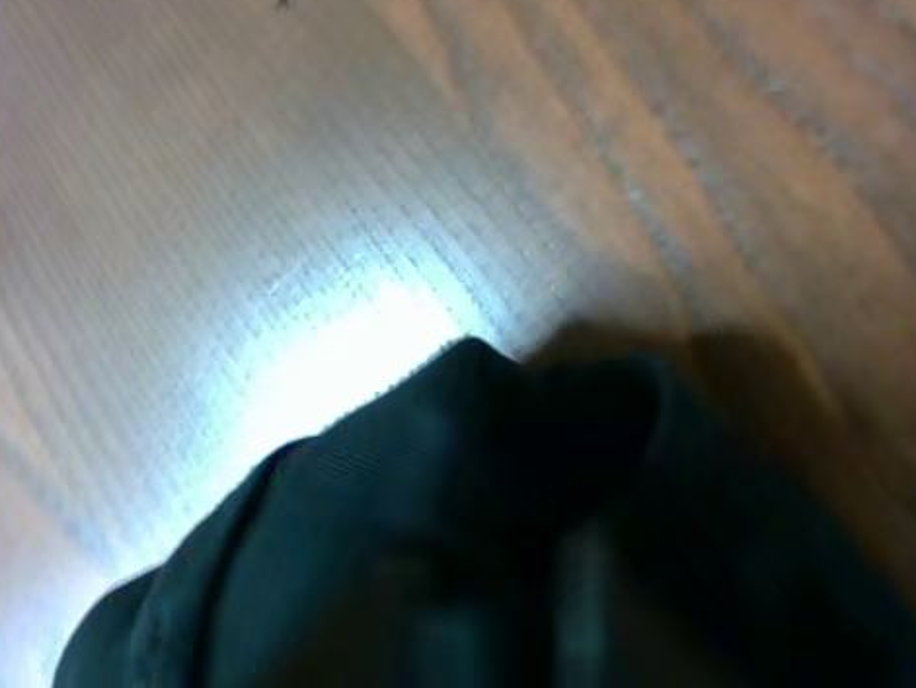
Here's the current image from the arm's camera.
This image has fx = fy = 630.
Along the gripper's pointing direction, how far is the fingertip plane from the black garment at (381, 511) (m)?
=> 0.019 m
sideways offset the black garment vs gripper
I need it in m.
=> left 0.021 m
